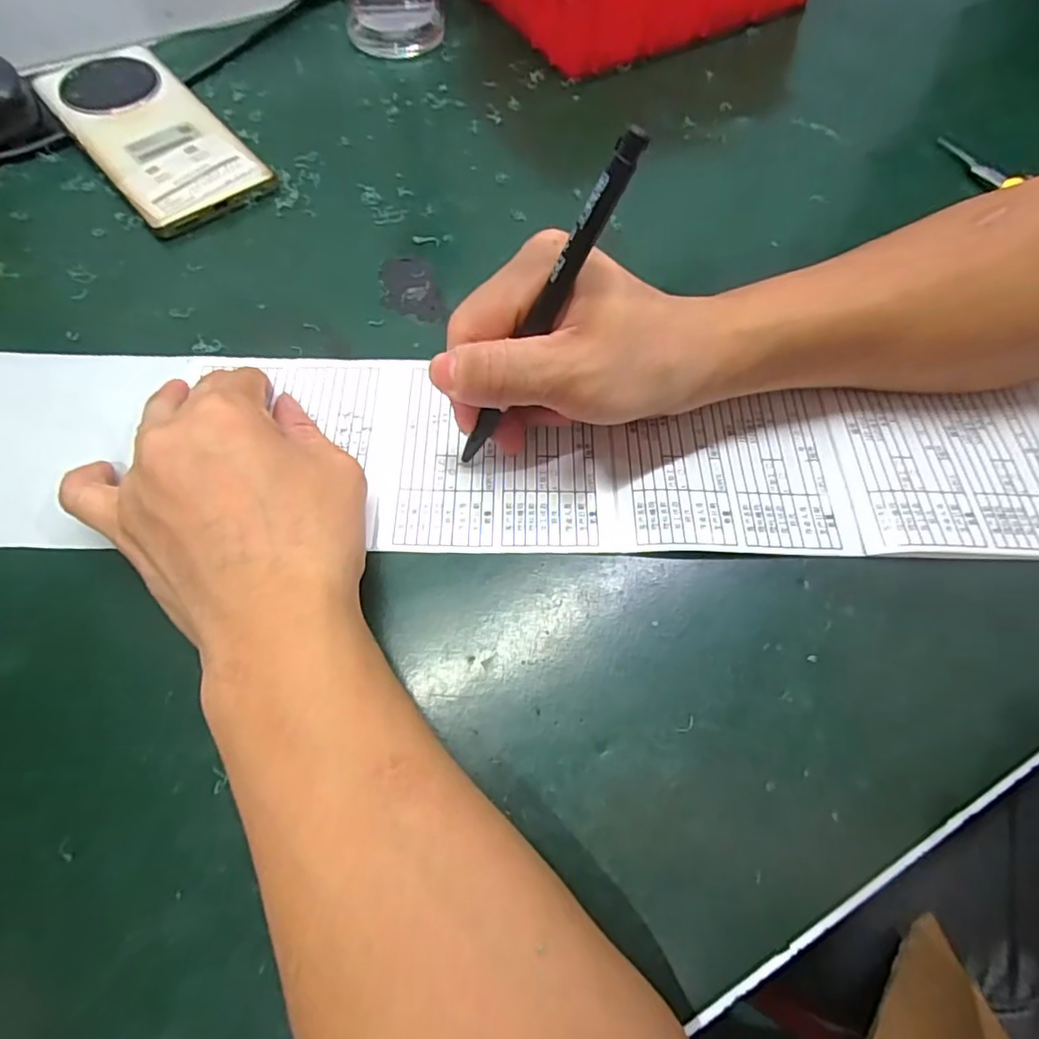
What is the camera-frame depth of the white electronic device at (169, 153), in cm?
34.7
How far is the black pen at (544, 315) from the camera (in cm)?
21.3
